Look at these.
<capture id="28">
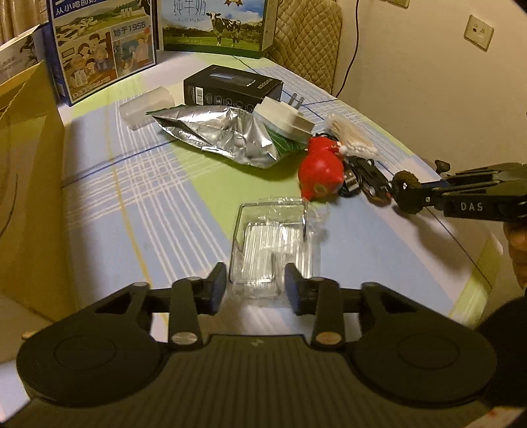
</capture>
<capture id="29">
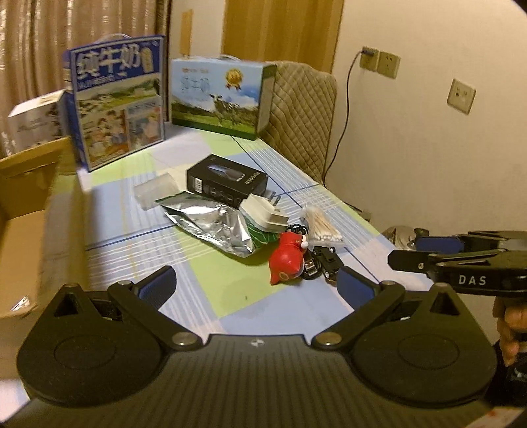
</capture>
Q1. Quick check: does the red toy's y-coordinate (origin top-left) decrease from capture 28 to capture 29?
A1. no

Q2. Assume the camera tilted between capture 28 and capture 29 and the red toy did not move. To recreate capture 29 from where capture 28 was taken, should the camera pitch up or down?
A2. up

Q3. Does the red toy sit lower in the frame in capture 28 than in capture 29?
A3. no

